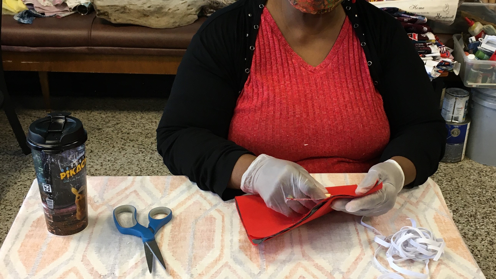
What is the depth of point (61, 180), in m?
0.858
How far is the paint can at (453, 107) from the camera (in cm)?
251.8
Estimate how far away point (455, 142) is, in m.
2.547
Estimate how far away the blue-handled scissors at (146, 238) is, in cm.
93.4
